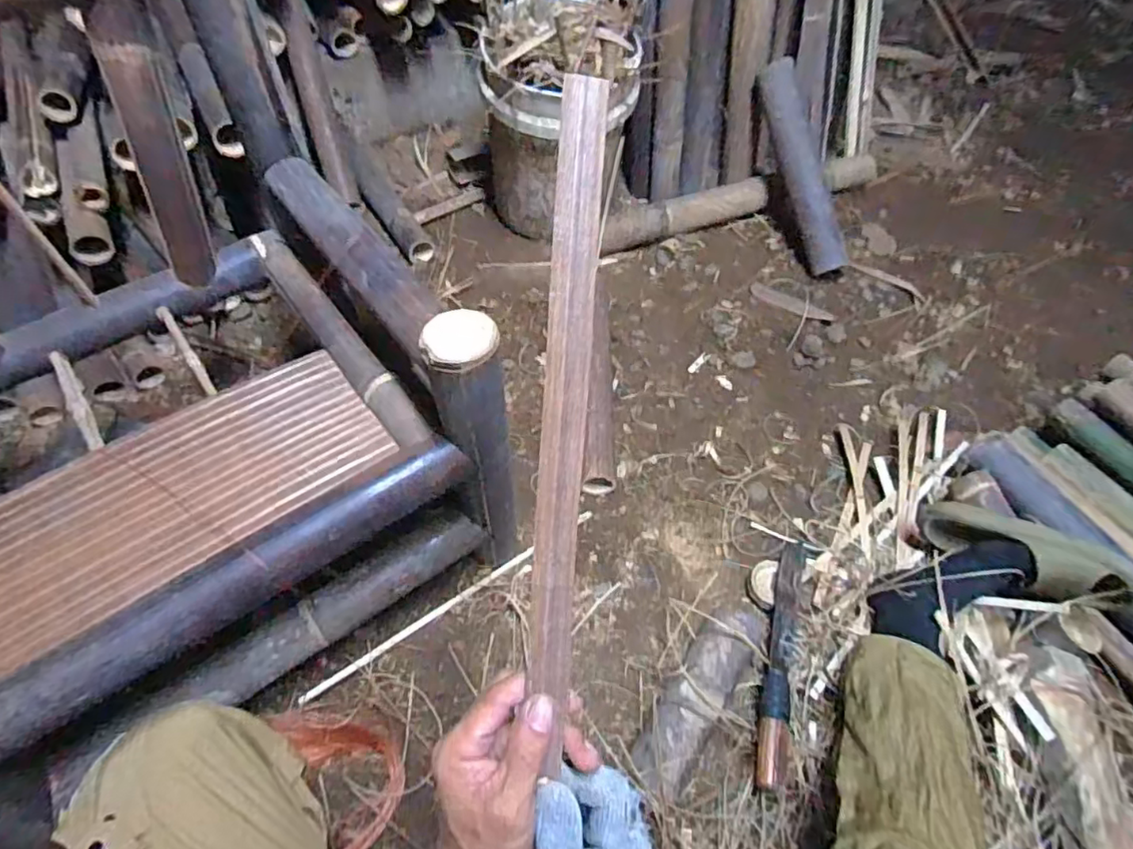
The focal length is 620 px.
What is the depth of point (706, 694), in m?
0.774
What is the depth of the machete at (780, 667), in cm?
84.3
